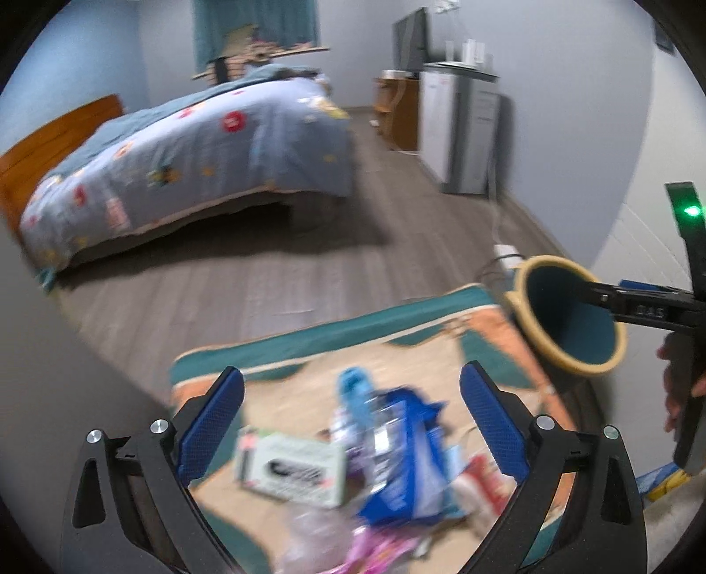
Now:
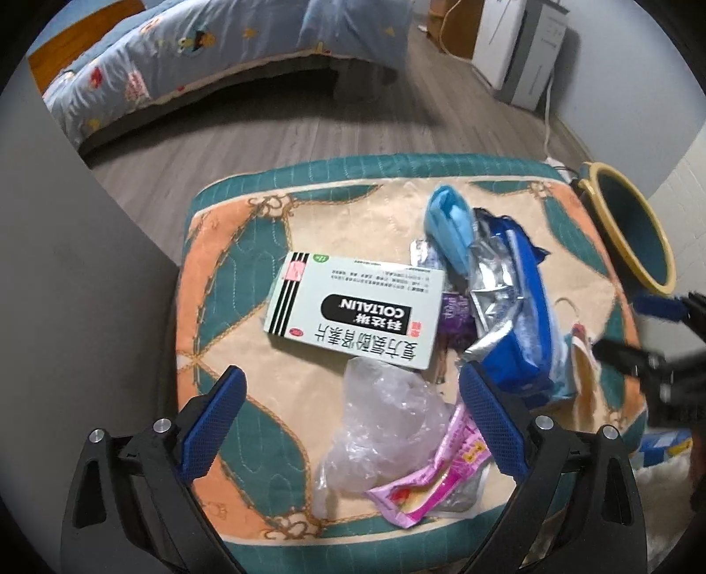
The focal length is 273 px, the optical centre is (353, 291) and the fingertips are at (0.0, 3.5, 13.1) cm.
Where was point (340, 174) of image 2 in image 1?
[278, 354]
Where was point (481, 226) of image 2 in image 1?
[379, 400]
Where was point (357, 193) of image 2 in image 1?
[291, 371]
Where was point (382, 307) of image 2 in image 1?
[306, 467]
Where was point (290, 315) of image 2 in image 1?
[250, 471]
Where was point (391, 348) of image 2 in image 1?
[314, 493]
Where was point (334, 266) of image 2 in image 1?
[273, 440]
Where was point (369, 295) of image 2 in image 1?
[297, 460]
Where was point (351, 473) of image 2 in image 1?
[295, 568]
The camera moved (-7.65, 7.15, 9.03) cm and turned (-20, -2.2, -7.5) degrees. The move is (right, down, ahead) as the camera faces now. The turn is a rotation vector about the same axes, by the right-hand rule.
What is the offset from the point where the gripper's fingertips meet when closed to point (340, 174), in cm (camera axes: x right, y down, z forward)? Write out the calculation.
Match in image 1: (278, 354)
Lens distortion: too large to triangulate
Depth ≈ 27.1 cm
Right of the camera ≈ -1.4 cm
Down from the camera ≈ -12.5 cm
Offset = (right, down, depth) − fingertips = (-1.4, -12.5, 27.1) − (0.0, 3.5, 13.1) = (-1.4, -16.0, 14.0) cm
Between the fingers? no
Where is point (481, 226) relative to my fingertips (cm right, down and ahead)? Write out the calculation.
Match in image 1: (379, 400)
Lens distortion: too large to triangulate
Depth ≈ 19.4 cm
Right of the camera ≈ 10.1 cm
Down from the camera ≈ -5.2 cm
Offset = (right, down, depth) − fingertips = (10.1, -5.2, 19.4) − (0.0, 3.5, 13.1) = (10.1, -8.7, 6.3) cm
Between the fingers? no
